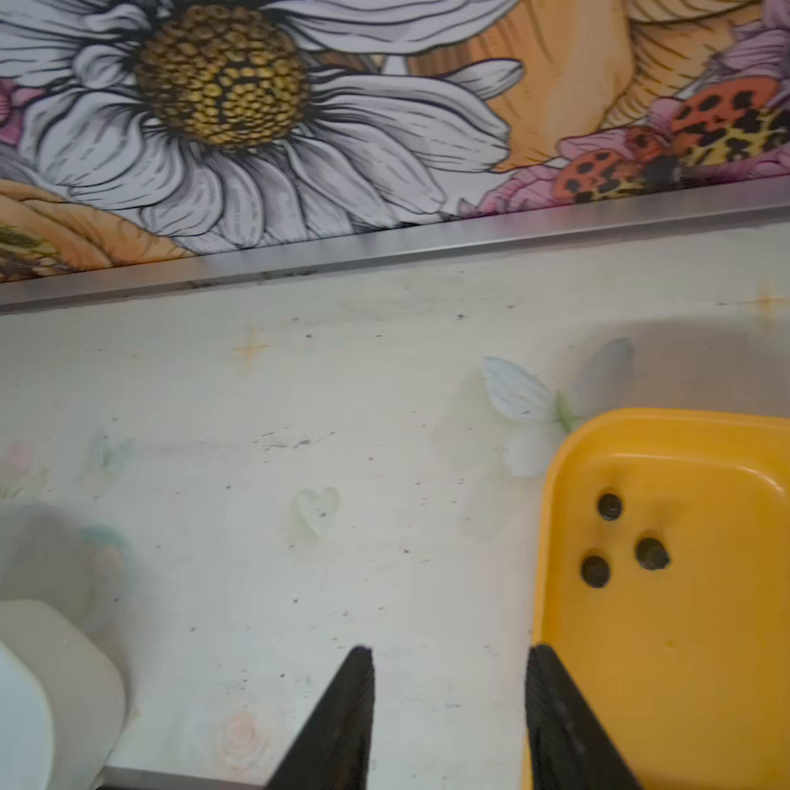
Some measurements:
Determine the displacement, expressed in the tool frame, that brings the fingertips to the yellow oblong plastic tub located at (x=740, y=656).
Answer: Right 0.172 metres, down 0.144 metres, forward 0.108 metres
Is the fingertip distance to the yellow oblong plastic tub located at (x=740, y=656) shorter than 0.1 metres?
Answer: Nope
